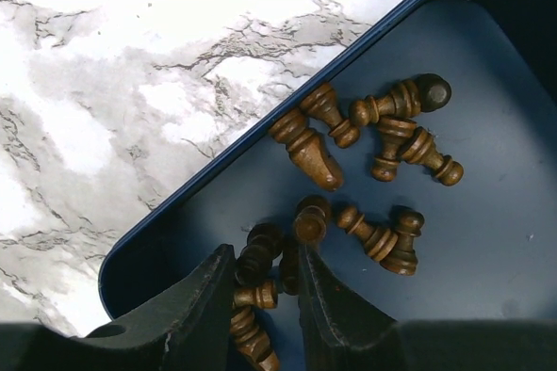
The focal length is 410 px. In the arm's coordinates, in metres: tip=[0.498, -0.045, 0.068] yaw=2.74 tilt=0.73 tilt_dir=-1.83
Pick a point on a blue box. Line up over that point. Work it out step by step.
Blue box: pixel (549, 243)
Going straight down, the gripper lands at: (279, 231)
Gap right in the picture: about 0.119 m
Gap up in the picture: about -0.005 m
Picture right, in the arm's axes = (cos(yaw), sin(yaw)) = (cos(2.74), sin(2.74)) = (-0.920, 0.391)
Picture up, in the arm's axes = (-sin(yaw), cos(yaw)) = (-0.391, -0.920)
Move = gap right * picture right + gap up * picture up = 0.119 * (-0.920, 0.391) + (-0.005) * (-0.391, -0.920) = (-0.108, 0.051) m
New position = tip + move = (0.498, -0.045) + (-0.108, 0.051) = (0.390, 0.006) m
Distance to move = sqrt((-0.108)^2 + 0.051^2) = 0.119 m
Lined up before the move (within 0.02 m)? 0.119 >= 0.02, so no
